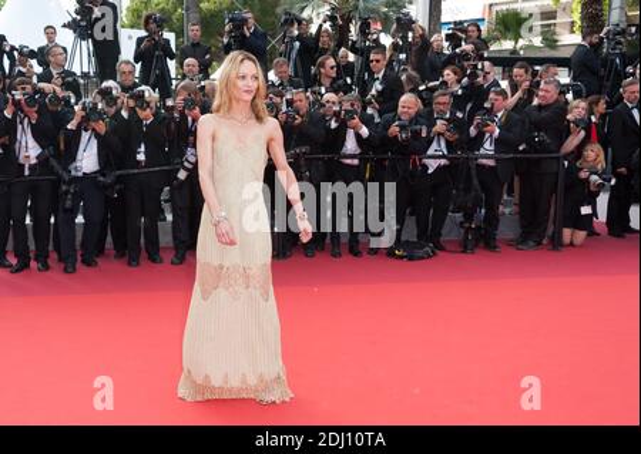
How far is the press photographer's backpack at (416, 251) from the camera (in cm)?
647.7
